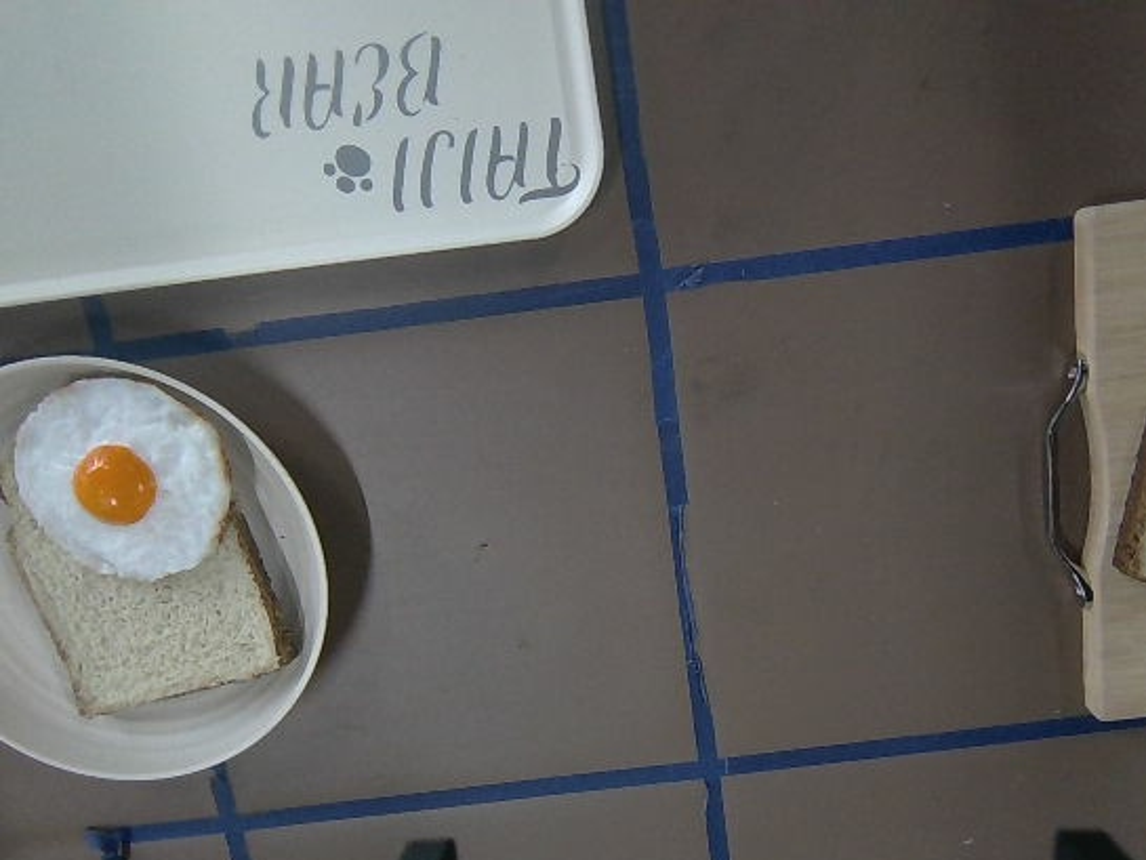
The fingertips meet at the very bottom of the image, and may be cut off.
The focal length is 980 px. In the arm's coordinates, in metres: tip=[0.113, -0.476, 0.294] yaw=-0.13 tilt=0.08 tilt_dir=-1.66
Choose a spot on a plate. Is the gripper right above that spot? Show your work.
Plate: at (192, 726)
Going straight down, the gripper lands at: (701, 504)
Error right in the image ≈ -0.245 m
Error up in the image ≈ -0.102 m
Image right, in the arm's axes = (cos(yaw), sin(yaw)) = (cos(-0.13), sin(-0.13)) = (0.992, -0.130)
Image up, in the arm's axes = (-sin(yaw), cos(yaw)) = (0.130, 0.992)
Move = error right · image right + error up · image up = -0.245 · (0.992, -0.130) + (-0.102) · (0.130, 0.992) = (-0.256, -0.069) m
Goal = tip + move = (0.113, -0.476) + (-0.256, -0.069) = (-0.143, -0.545) m
Length of the move = √((-0.256)² + (-0.069)²) = 0.265 m
Lined up (within 0.02 m)? 0.265 ≥ 0.02, so no
